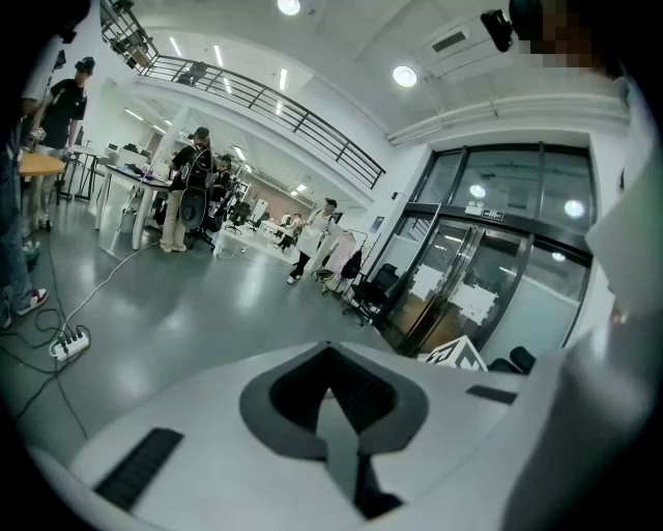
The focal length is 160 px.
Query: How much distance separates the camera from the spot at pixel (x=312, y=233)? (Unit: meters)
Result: About 2.45 m.
